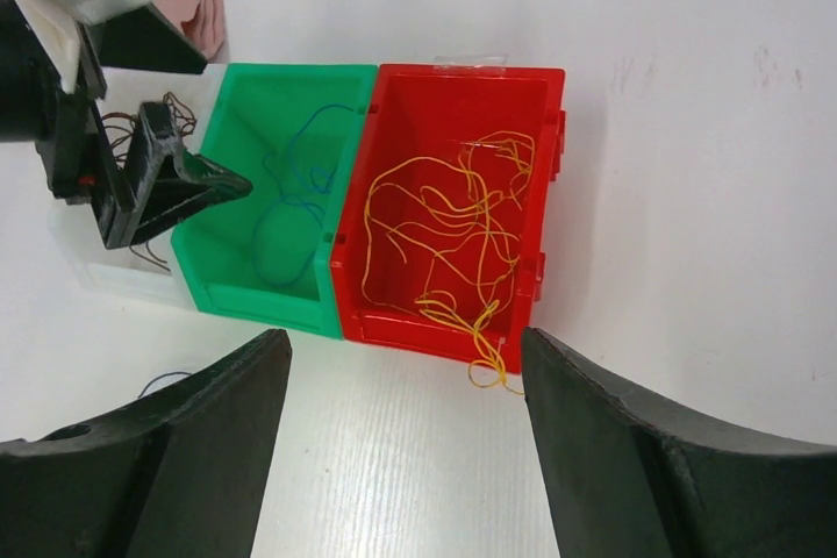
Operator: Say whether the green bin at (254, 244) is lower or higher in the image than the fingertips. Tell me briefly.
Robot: In the image, the green bin at (254, 244) appears higher than the fingertips.
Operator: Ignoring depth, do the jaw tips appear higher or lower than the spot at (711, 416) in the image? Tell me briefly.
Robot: In the image, the jaw tips appear higher than the spot at (711, 416).
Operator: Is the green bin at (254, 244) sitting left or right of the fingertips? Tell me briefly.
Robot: The green bin at (254, 244)? left.
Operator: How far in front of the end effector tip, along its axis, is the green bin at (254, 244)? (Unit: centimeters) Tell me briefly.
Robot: 20.0 centimeters or so.
